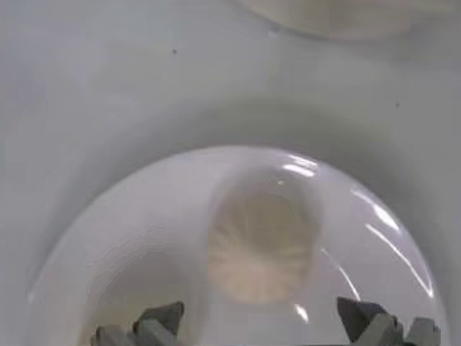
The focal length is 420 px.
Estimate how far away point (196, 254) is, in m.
0.321
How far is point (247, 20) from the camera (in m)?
0.342
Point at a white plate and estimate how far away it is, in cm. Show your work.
Pixel: (126, 264)
Edge pixels: (26, 325), (411, 237)
Size in pixels = sqrt((411 - 26)^2 + (325 - 237)^2) = 395 px
True size: about 28.8 cm
Depth = focal length * true size / size in pixels = 420 * 28.8 / 395 = 30.6 cm
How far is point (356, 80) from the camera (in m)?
0.349
